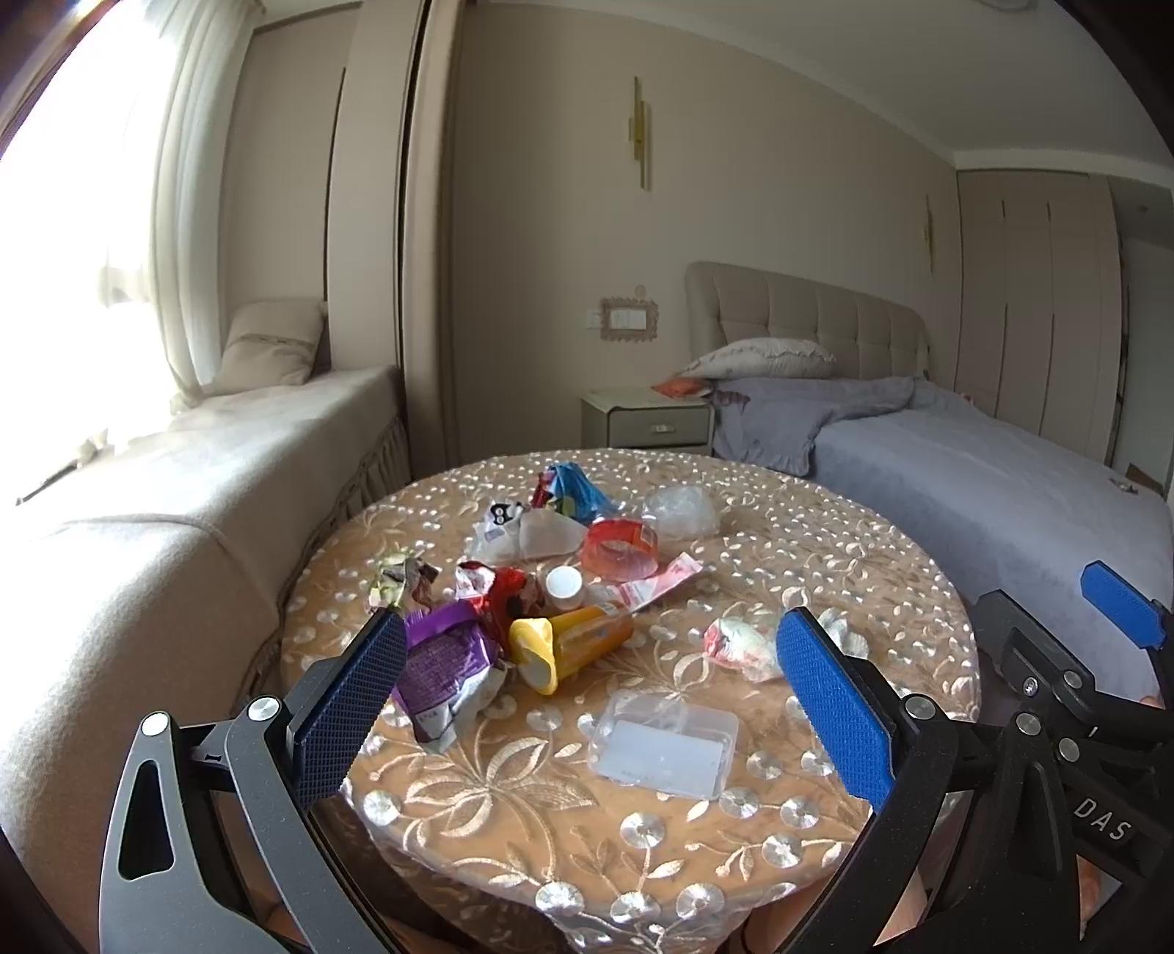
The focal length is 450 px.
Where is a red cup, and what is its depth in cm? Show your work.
Position in the image: (619, 547)
Edge pixels: (580, 551), (658, 551)
Size in the image = 658 − 580 = 78 px
Actual size ≈ 7.5 cm
Depth = focal length × actual size / size in the image = 450 × 7.5 / 78 = 43.3 cm
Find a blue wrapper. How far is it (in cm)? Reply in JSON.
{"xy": [571, 487], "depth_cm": 50.9}
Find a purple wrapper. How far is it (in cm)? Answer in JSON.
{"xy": [445, 671], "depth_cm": 26.7}
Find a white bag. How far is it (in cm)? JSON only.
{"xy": [513, 528], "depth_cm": 44.3}
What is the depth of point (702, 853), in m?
0.179
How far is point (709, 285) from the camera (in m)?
1.872
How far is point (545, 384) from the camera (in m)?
1.940
